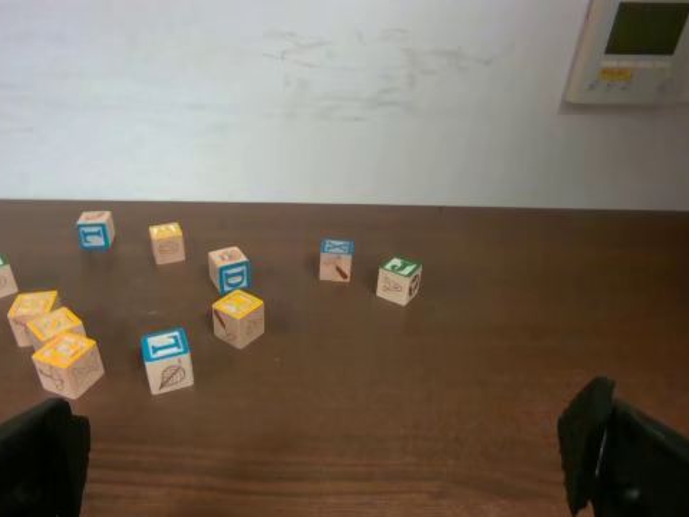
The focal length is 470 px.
the blue-topped cube at (167, 359) z-depth - 30.6 cm
depth of the surface at (546, 65) - 56.9 cm
closest between the surface at (490, 346) and the surface at (550, 155) - the surface at (490, 346)
estimated depth of the surface at (378, 402) - 32.6 cm
lens-to-surface at (669, 33) distance - 55.2 cm
farther from lens, the surface at (612, 487) or the surface at (603, 84) - the surface at (603, 84)
